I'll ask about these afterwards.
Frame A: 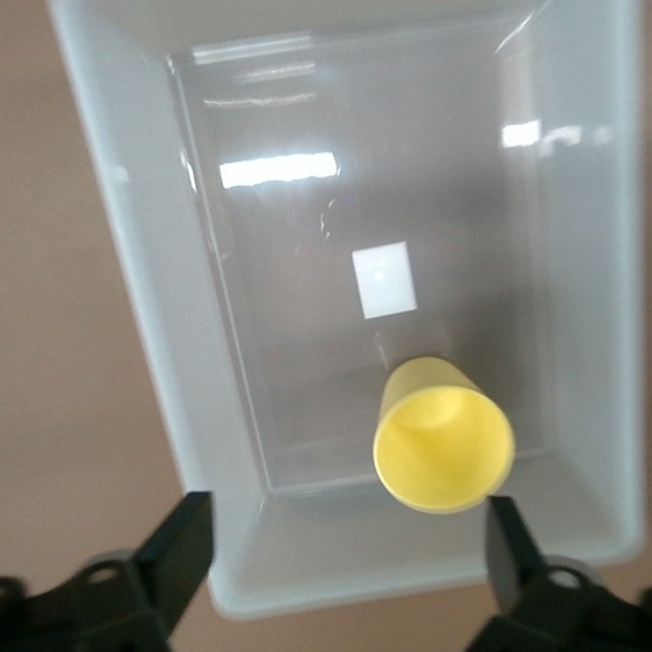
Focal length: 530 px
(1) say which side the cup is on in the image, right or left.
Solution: right
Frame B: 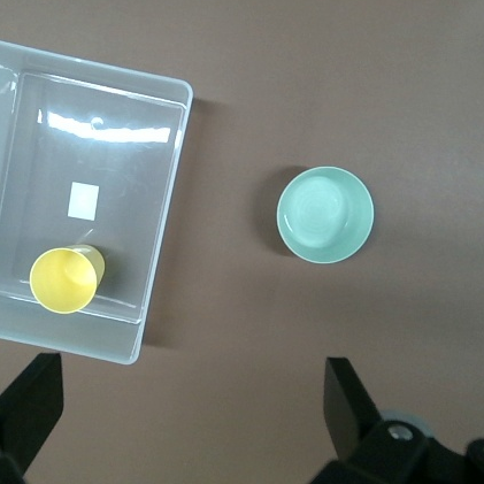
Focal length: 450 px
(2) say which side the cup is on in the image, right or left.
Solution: left
